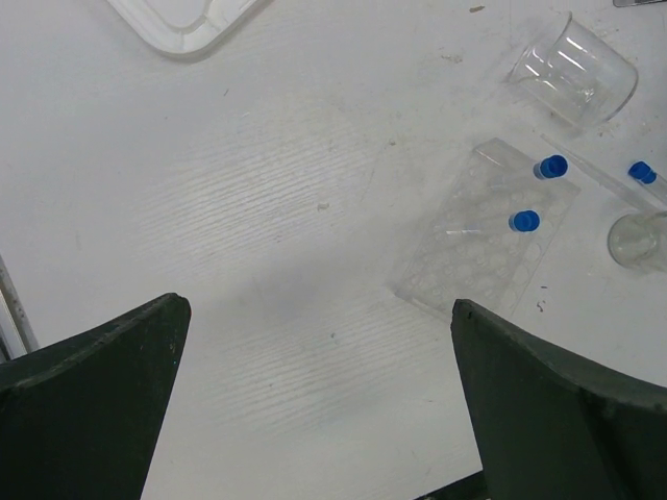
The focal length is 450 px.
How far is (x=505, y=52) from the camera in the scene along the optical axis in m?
0.352

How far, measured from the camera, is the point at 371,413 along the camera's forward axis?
0.349 meters

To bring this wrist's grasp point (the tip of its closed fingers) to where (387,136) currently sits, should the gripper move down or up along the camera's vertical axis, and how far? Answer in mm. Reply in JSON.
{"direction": "up", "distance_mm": 105}

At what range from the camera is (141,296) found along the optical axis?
0.328 meters

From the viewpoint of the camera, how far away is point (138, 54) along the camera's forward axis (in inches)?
12.68

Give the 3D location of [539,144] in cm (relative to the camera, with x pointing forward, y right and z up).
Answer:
(35.7, 16.3, 8.4)

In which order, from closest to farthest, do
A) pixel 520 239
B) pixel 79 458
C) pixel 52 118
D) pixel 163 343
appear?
pixel 79 458
pixel 163 343
pixel 52 118
pixel 520 239

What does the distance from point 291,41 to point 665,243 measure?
302 millimetres

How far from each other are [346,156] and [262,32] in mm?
109

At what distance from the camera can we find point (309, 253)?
340 millimetres

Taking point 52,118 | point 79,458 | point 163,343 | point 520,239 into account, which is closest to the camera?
point 79,458

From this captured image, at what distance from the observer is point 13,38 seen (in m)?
0.313

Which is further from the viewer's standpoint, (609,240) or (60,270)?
(609,240)

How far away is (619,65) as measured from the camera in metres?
0.307

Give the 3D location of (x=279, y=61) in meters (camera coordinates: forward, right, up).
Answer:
(0.333, -0.040, 0.139)

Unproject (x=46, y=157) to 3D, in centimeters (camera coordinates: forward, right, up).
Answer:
(31.8, -20.4, 6.5)

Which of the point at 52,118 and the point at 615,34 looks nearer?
the point at 52,118

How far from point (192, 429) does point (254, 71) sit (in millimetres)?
270

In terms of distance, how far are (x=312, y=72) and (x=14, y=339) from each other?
0.959ft

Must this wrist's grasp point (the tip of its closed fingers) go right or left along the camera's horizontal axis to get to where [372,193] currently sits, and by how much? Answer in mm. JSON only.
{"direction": "right", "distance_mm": 35}

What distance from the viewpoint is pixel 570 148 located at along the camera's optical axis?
1.180ft

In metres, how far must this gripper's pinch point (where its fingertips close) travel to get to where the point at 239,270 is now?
0.197

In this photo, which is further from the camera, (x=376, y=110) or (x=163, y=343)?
(x=376, y=110)

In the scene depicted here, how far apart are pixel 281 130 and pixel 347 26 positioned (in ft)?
0.304

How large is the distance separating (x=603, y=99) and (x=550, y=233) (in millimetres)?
104

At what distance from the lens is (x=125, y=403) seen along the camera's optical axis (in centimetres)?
10.6

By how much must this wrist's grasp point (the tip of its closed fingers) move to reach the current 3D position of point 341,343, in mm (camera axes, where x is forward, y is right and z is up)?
(196, 11, -53)
